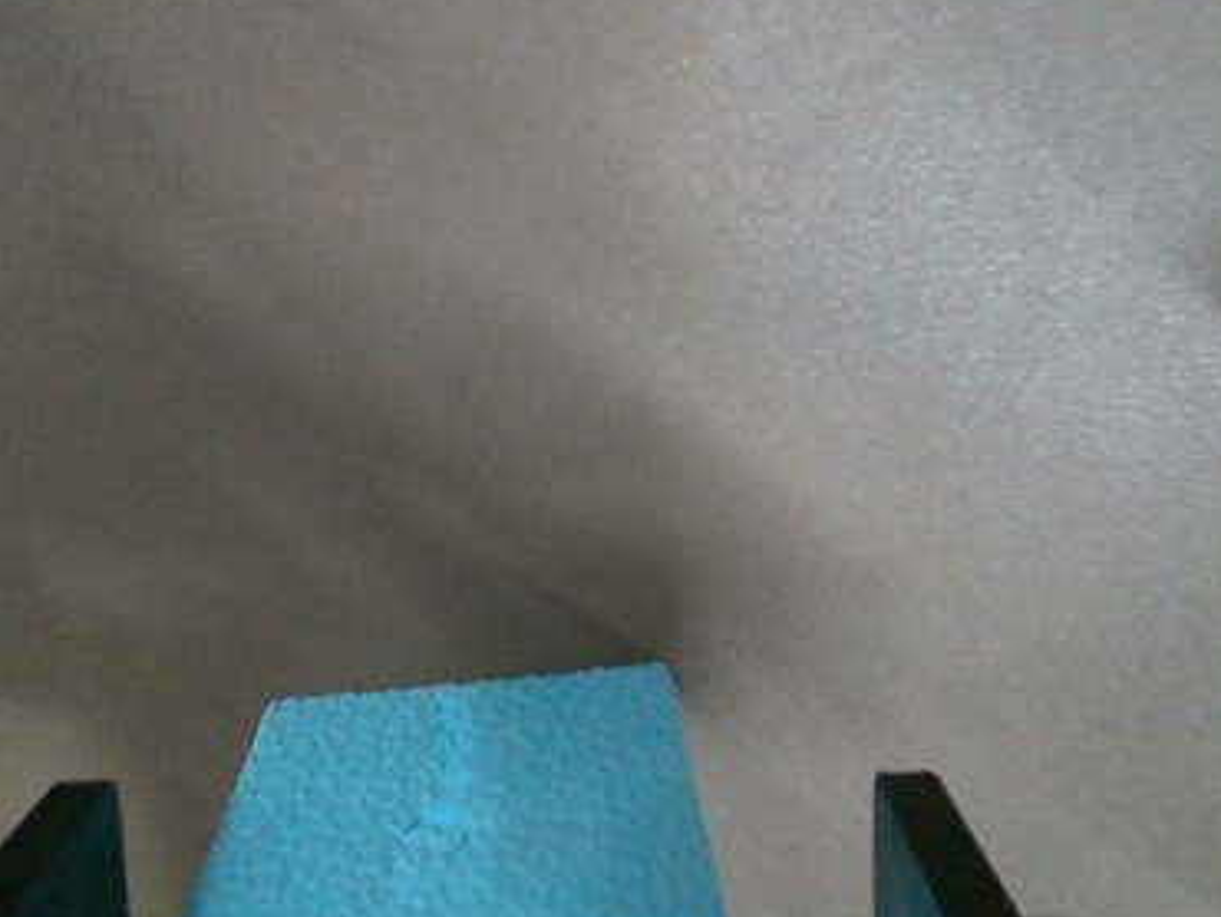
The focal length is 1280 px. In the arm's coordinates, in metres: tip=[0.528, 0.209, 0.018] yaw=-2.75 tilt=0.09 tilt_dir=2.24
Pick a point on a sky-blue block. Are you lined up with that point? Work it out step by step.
Sky-blue block: pixel (447, 895)
Going straight down, the gripper lands at: (501, 793)
Error right in the picture ≈ -0.004 m
Error up in the picture ≈ 0.005 m (measured in the arm's xy plane; from this camera angle, the point appears below the landing spot)
Picture right, in the arm's axes = (cos(yaw), sin(yaw)) = (cos(-2.75), sin(-2.75)) = (-0.924, -0.382)
Picture up, in the arm's axes = (-sin(yaw), cos(yaw)) = (0.382, -0.924)
Move = error right × picture right + error up × picture up = -0.004 × (-0.924, -0.382) + 0.005 × (0.382, -0.924) = (0.006, -0.003) m
Target = tip + move = (0.528, 0.209) + (0.006, -0.003) = (0.534, 0.206) m
Length of the move = √(0.006² + (-0.003)²) = 0.007 m
Lined up (within 0.02 m)? 0.007 < 0.02, so yes
